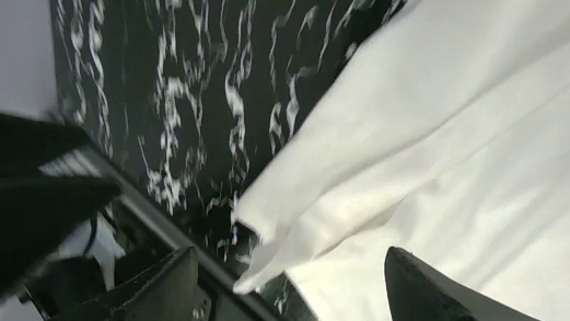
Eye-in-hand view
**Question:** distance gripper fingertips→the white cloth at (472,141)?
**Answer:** 15 centimeters.

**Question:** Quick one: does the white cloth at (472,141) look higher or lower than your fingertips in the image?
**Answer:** Higher.

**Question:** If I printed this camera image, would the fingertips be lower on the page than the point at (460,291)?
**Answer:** No.

